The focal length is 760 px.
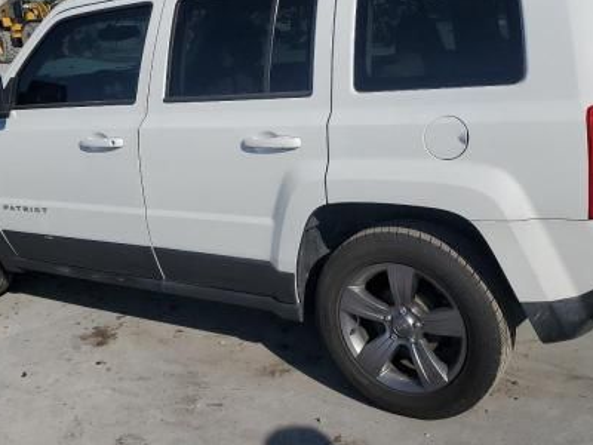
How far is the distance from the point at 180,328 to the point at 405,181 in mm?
1989

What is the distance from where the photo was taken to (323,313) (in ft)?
11.3

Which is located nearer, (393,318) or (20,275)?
(393,318)

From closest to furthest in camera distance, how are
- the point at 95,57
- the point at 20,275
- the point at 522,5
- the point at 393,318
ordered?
1. the point at 522,5
2. the point at 393,318
3. the point at 95,57
4. the point at 20,275

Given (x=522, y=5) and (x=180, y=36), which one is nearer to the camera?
(x=522, y=5)

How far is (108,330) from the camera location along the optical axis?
4499 millimetres

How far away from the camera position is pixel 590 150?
2.67 m

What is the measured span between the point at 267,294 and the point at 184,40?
1.28 meters

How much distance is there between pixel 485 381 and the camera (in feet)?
10.3

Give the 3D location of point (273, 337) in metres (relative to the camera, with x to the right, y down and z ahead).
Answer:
(-0.13, 0.64, 4.26)

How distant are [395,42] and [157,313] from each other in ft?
7.91

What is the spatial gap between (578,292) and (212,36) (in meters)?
1.98

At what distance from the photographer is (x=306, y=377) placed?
3786mm

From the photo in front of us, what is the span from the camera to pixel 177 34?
362cm

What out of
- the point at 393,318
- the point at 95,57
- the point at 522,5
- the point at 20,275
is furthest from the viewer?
the point at 20,275

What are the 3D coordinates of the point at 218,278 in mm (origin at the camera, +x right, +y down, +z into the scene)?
(-379, 270, 3707)

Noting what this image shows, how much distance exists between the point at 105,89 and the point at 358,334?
71.0 inches

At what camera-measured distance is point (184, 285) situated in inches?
152

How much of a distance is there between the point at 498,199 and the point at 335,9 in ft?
3.44

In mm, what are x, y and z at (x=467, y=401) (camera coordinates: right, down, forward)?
(719, 749, 3227)

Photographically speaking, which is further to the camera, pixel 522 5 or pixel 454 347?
pixel 454 347

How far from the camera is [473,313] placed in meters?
3.04

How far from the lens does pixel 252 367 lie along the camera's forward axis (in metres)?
3.94
